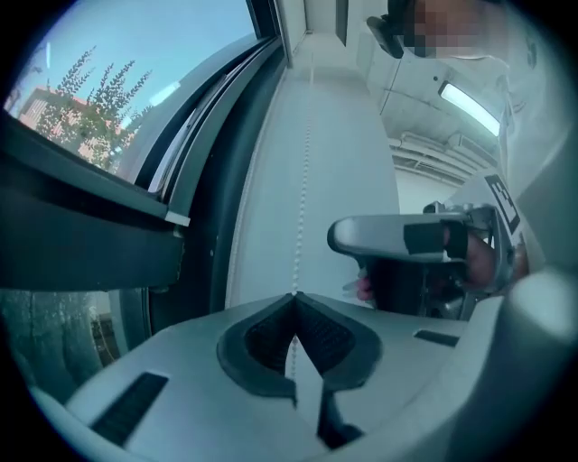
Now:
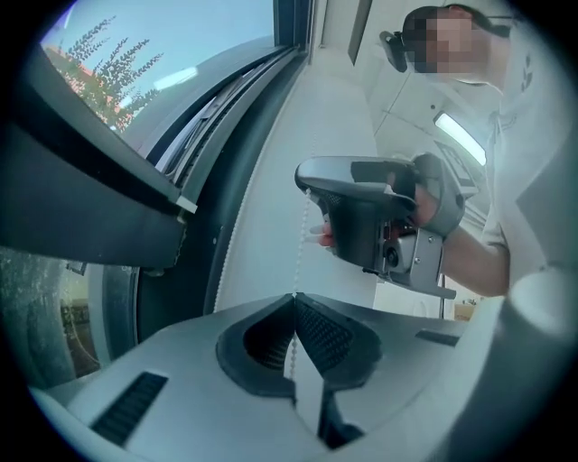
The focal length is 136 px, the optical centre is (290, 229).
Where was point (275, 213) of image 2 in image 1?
[274, 214]
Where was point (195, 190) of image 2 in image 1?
[184, 203]
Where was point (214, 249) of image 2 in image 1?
[212, 261]
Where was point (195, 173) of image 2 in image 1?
[181, 185]
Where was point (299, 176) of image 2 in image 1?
moved
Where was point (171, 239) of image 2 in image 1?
[169, 256]
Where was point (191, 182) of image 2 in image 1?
[177, 196]
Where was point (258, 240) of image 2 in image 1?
[260, 246]
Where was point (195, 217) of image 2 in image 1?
[191, 229]
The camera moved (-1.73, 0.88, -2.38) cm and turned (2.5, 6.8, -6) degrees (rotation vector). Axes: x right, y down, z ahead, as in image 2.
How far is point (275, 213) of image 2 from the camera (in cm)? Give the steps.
In image 1: (274, 214)
Lens distortion: small
Without the rotation = (274, 214) rotated by (-2.5, -6.8, 6) degrees = (259, 217)
Parallax in x = 259 - 275 = -16 px
Pixels from centre = 259 - 290 = -31 px
Depth = (focal length * move right - pixels from centre * move ahead) / parallax = (136 * (-1.73) - (-31) * (-2.38)) / (-16) = (-235.28 - 73.78) / (-16) = -309.06 / (-16) = 19.3 cm
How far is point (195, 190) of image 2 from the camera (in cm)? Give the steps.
In image 1: (184, 203)
Lens distortion: too large to triangulate
Depth: about 14.2 cm
